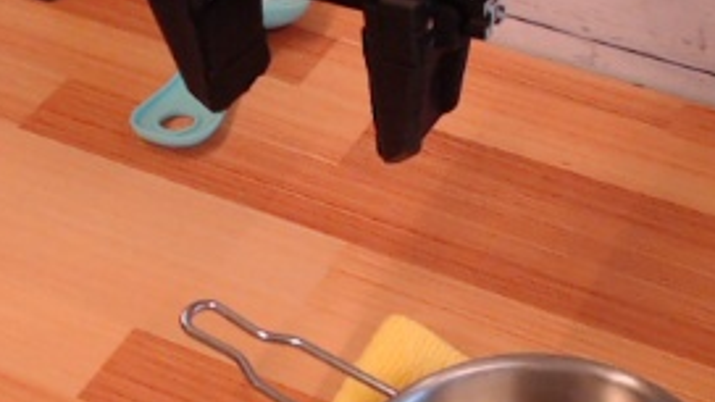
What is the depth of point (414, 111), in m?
0.371
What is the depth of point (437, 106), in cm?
39.3
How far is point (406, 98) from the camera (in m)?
0.369
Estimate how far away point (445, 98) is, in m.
0.395
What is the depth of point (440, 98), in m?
0.393
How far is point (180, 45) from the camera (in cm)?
39.8
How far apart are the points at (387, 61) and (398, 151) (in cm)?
2.8
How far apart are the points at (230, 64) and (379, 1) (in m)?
0.066
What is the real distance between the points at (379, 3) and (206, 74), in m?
0.065
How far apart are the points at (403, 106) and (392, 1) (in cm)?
2.9
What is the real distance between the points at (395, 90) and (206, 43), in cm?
5.6
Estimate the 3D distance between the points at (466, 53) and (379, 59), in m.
0.029
